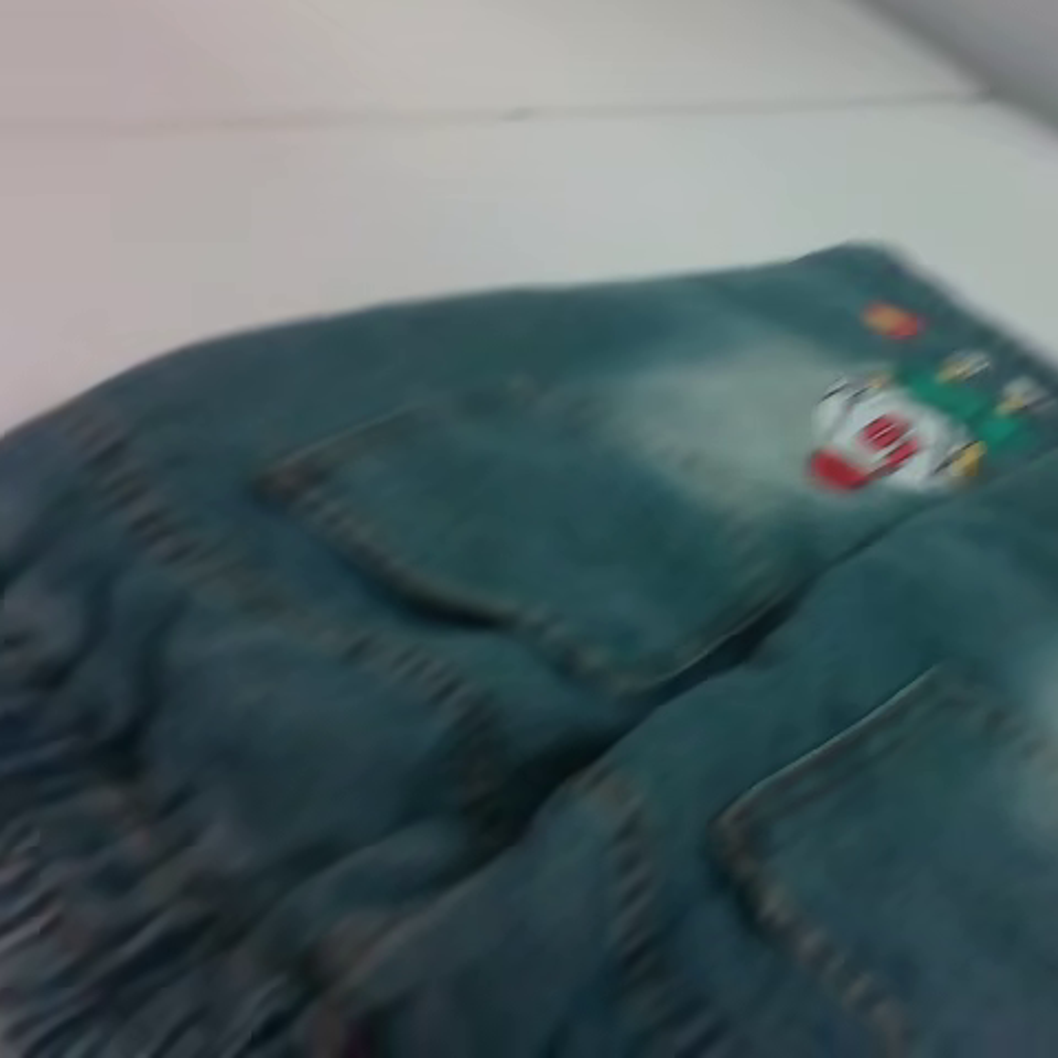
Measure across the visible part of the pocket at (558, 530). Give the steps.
Actual span ≈ 12.9 cm
Edges: (329, 438), (758, 612)
Span in pixels = √((758 - 329)² + (612 - 438)²) = 463 px
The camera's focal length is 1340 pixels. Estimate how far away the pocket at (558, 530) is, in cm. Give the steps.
Depth = focal length · actual span / span in pixels = 1340 · 12.9 / 463 = 37.3 cm
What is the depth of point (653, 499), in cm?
40.4
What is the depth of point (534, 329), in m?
0.443
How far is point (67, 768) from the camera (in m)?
0.263
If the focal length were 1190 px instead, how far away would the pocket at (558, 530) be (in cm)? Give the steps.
Depth = focal length · actual span / span in pixels = 1190 · 12.9 / 463 = 33.2 cm
